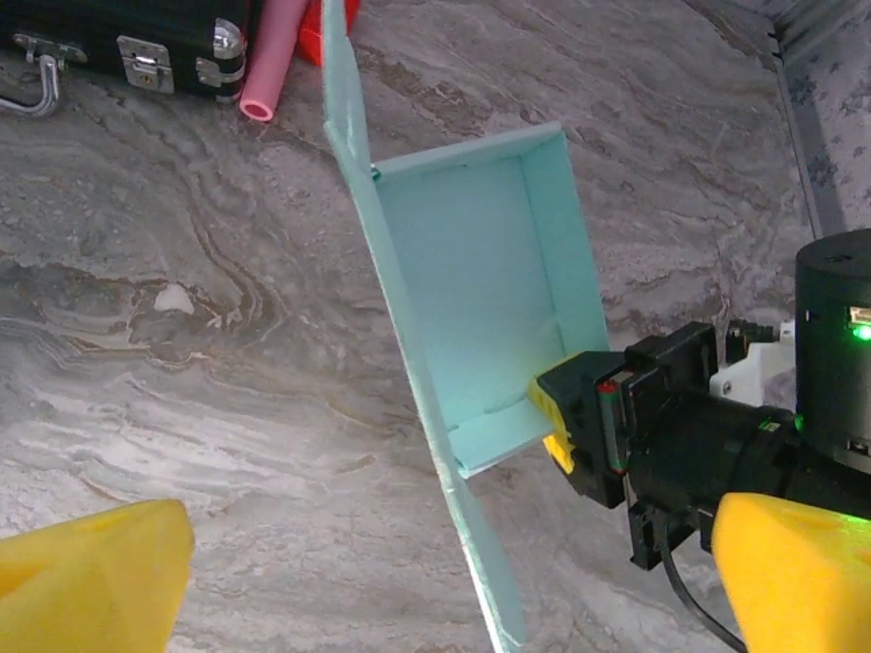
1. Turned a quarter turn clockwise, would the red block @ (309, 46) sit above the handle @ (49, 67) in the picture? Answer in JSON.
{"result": "no"}
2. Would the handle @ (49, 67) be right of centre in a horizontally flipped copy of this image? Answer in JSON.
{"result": "yes"}
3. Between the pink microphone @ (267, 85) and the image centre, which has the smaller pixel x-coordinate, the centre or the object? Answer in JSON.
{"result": "the object"}
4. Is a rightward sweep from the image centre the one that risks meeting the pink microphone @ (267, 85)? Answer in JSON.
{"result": "no"}
